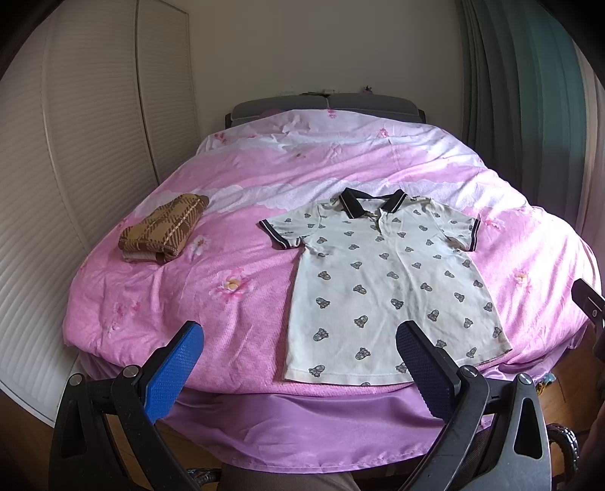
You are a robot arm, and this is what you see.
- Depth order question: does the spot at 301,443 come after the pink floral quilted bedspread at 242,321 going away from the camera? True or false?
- false
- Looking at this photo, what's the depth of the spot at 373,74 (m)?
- 1.696 m
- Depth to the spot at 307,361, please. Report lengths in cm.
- 29.2 cm
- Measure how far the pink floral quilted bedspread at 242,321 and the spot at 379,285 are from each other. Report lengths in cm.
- 22.8 cm
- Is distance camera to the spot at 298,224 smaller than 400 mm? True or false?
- false
